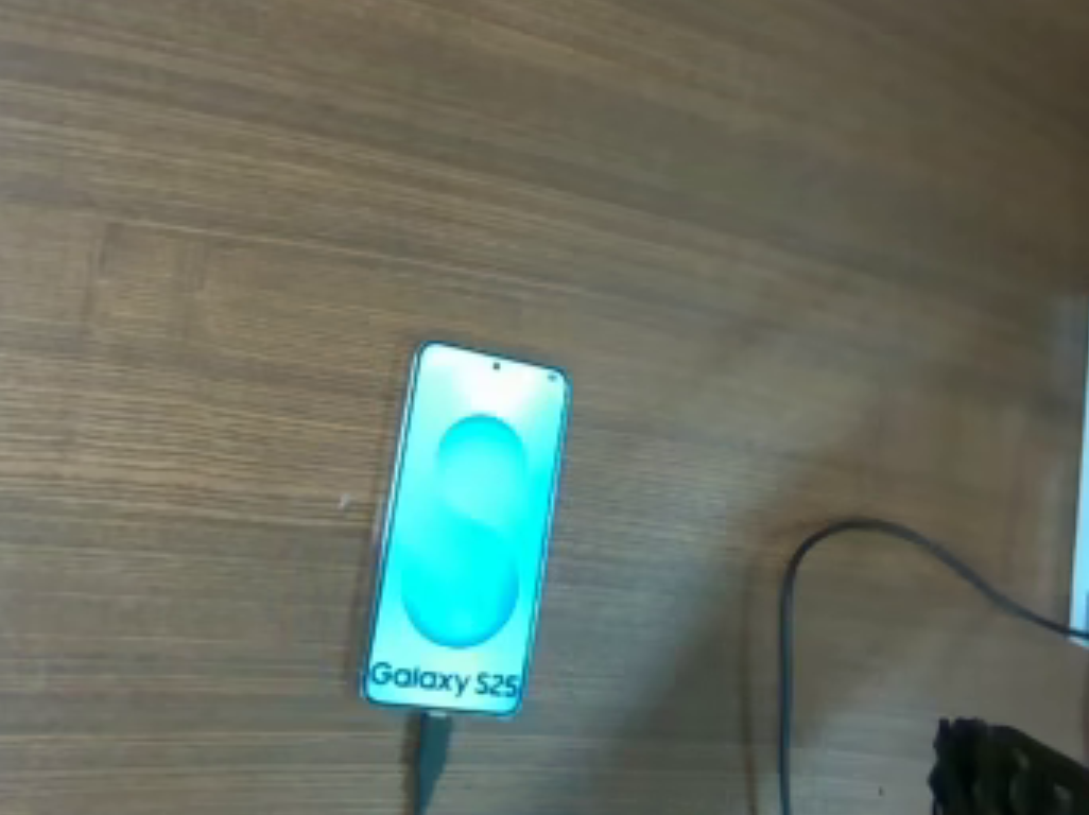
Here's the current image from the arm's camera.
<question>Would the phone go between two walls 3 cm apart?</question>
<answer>No.</answer>
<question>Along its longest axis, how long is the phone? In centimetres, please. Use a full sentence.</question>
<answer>Along its longest axis, the phone measures 14.2 cm.</answer>
